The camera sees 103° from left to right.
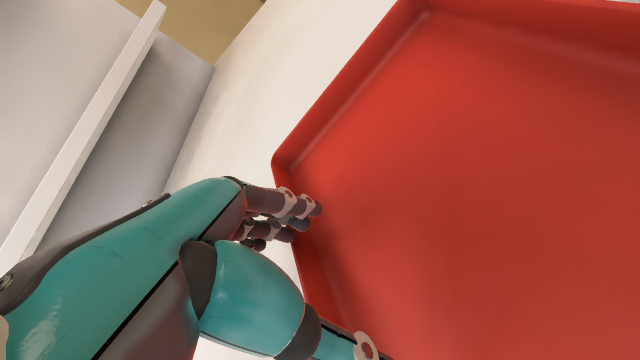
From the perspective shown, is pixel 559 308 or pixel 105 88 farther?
pixel 105 88

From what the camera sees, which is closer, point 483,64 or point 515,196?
point 515,196

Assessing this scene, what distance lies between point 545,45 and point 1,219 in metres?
0.778

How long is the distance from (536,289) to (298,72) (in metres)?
0.292

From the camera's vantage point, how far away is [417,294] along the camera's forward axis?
0.110 meters

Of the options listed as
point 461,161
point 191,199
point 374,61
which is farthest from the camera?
point 374,61

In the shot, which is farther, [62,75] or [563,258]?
[62,75]

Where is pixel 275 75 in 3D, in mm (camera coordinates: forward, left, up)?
(360, 63, 148)

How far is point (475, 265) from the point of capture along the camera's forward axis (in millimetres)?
98

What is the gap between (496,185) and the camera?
0.104m

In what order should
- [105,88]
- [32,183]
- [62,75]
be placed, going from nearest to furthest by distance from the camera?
1. [105,88]
2. [32,183]
3. [62,75]

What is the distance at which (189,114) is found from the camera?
715 mm

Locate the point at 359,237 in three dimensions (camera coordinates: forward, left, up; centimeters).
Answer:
(14.3, -2.2, -3.2)

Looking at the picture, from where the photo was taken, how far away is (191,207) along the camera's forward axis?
0.205ft

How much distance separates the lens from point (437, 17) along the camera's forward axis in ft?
0.537

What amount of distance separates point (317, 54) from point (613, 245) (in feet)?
0.914

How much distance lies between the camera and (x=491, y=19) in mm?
129

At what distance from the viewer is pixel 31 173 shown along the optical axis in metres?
0.497

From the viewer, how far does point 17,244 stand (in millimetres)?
372

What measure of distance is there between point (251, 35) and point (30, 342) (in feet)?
2.197

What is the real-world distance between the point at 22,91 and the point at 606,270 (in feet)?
2.701

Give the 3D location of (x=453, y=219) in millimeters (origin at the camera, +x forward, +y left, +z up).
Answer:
(111, -58, -17)

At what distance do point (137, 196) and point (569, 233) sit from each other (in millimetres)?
739
